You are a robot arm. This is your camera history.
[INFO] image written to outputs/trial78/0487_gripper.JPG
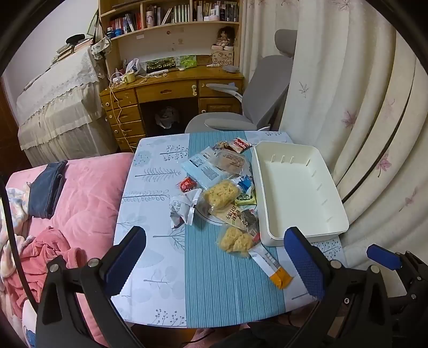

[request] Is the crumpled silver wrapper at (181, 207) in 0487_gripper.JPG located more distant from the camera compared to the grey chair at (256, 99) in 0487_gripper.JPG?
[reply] nope
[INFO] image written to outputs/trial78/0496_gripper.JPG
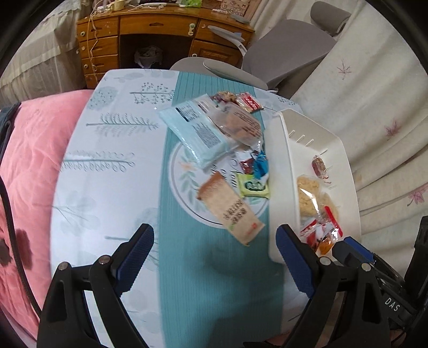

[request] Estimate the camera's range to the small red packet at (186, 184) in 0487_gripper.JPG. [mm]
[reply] 451 mm
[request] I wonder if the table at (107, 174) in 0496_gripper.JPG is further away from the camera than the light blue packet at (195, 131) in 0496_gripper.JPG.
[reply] nope
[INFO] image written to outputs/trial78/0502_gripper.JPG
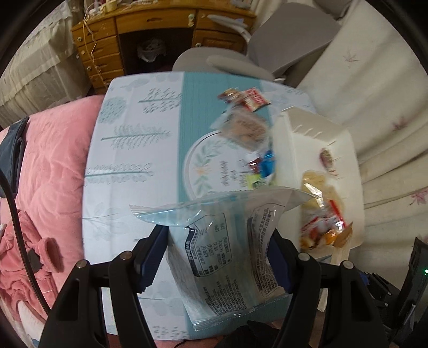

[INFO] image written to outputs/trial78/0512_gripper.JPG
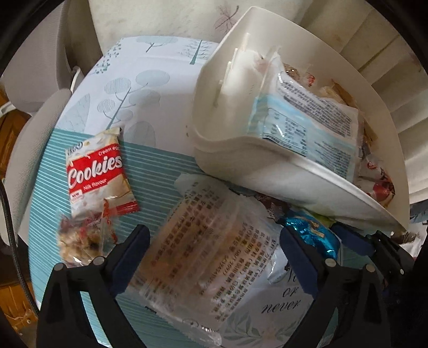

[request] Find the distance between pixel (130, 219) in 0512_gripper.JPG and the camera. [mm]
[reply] 122 mm
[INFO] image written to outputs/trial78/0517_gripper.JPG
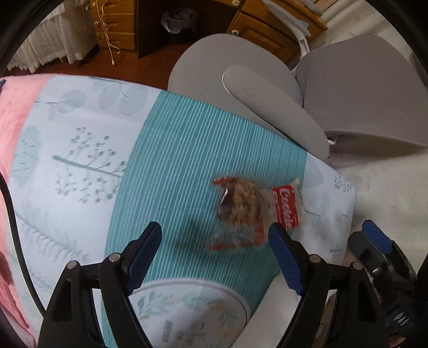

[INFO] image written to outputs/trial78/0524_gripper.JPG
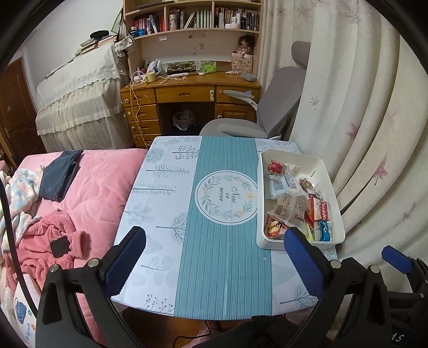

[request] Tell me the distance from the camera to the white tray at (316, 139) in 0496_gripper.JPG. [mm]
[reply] 364 mm
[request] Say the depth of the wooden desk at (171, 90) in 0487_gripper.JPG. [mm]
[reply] 1070 mm
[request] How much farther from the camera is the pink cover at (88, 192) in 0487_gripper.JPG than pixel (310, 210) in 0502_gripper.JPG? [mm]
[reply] 314 mm
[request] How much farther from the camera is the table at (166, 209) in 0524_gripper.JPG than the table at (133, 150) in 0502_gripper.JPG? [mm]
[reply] 150 mm
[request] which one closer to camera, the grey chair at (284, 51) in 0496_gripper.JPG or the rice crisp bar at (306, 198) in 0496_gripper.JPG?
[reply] the rice crisp bar
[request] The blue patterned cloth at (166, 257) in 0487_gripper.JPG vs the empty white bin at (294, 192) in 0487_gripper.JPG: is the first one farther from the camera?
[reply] nope
